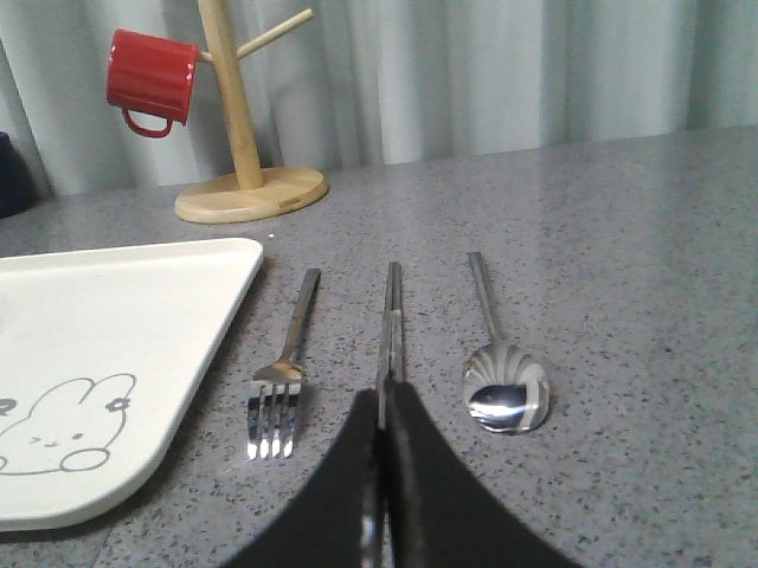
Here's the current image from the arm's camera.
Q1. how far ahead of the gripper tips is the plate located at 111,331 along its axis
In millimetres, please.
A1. I'd say 219 millimetres.

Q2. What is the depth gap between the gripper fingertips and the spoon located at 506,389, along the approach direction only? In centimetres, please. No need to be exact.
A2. Around 12 centimetres forward.

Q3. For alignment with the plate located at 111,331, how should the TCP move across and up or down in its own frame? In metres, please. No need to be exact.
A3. The in-plane displacement from the gripper axis to the plate located at 111,331 amounts to 0.16 metres to the left and 0.09 metres down.

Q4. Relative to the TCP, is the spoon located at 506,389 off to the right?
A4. yes

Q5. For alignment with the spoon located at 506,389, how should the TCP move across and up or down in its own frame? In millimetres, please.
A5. Move 52 millimetres to the right and 65 millimetres down.

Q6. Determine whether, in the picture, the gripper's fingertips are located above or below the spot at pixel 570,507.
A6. In the picture, the gripper's fingertips are above the spot at pixel 570,507.

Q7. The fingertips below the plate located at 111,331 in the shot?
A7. Yes.

